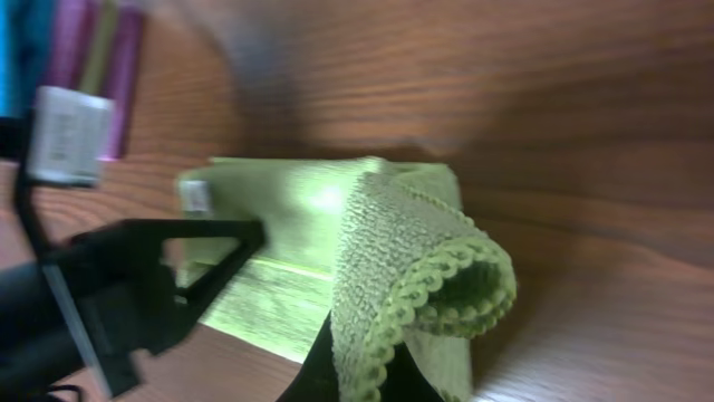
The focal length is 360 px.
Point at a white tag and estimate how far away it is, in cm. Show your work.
Pixel: (73, 122)
Opposite edges: (62, 183), (76, 92)
Size in the image = sqrt((76 - 62)**2 + (183 - 92)**2) = 92 px
Actual size ~ 4.0 cm
Distance from the camera = focal length * actual size / size in the image = 360 * 4.0 / 92 = 15.7 cm
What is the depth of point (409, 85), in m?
0.187
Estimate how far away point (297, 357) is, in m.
0.201
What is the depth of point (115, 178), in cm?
34.6
